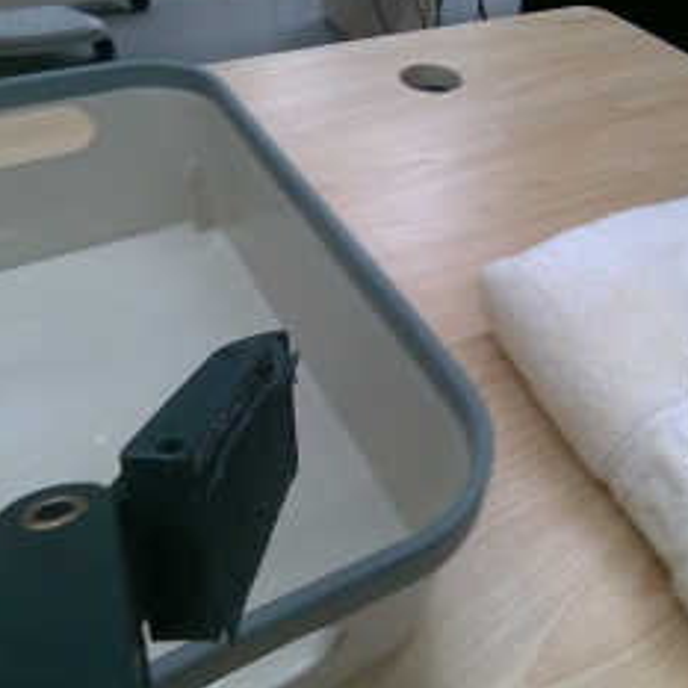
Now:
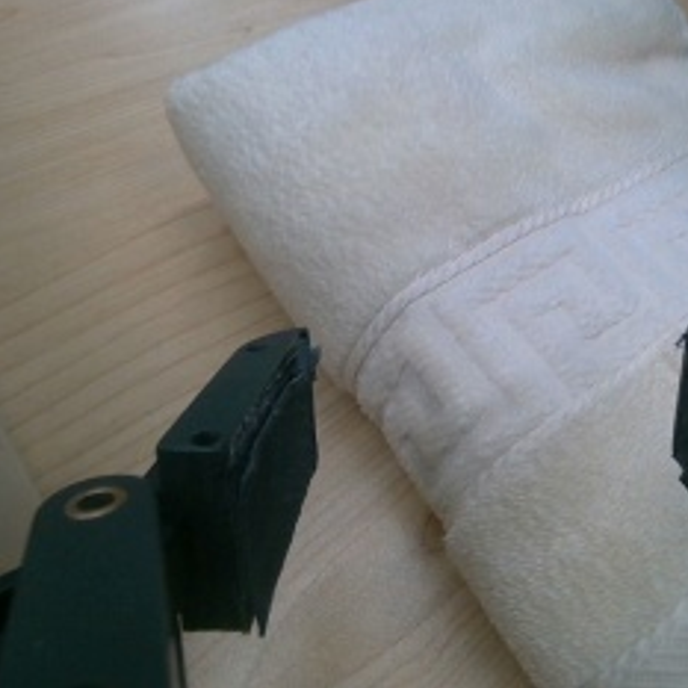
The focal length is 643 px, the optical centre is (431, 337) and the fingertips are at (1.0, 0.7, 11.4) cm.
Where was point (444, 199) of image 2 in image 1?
[677, 362]
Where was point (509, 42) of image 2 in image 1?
out of view
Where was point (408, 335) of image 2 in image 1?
[659, 444]
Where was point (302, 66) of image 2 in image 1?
[580, 267]
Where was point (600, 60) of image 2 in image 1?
out of view
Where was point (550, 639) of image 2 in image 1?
out of view
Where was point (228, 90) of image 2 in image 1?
[531, 276]
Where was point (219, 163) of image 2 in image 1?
[522, 322]
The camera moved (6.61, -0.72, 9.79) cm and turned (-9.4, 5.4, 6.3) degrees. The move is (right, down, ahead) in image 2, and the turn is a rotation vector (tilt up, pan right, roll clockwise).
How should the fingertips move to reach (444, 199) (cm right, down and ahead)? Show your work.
Match in image 1: (677, 362)
Lens distortion: small
Corrected for the turn = (677, 362) rotated by (9.4, -5.4, -6.3) degrees = (607, 234)
Disparity in x = 607 - 444 = 163 px
Pixels from centre = 607 - 431 = 176 px
Depth = (focal length · move right - pixels from centre · move ahead) / disparity = (643 · 6.61 - 176 · 9.79) / 163 = (4250.23 - 1723.04) / 163 = 2527.19 / 163 = 15.5 cm
Right of the camera = (x - centre x) · depth / focal length = (444 - 431) · 15.5 / 643 = 0.3 cm
Down from the camera = (y - centre y) · depth / focal length = (199 - 337) · 15.5 / 643 = -3.3 cm
From the fingertips = (right, down, depth) - fingertips = (0.3, -3.3, 15.5) - (1.0, 0.7, 11.4) = (-0.7, -4.0, 4.1) cm
Would closing now pinch that exact spot? no
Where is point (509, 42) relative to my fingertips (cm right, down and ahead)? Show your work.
Match in image 1: out of view, so can't triangulate
Depth ≈ 19.2 cm
Right of the camera = (x - centre x) · depth / focal length = (509 - 431) · 19.2 / 643 = 2.3 cm
Down from the camera = (y - centre y) · depth / focal length = (42 - 337) · 19.2 / 643 = -8.8 cm
From the fingertips = (right, down, depth) - fingertips = (2.3, -8.8, 19.2) - (1.0, 0.7, 11.4) = (1.3, -9.5, 7.8) cm
Would closing now pinch that exact spot? no
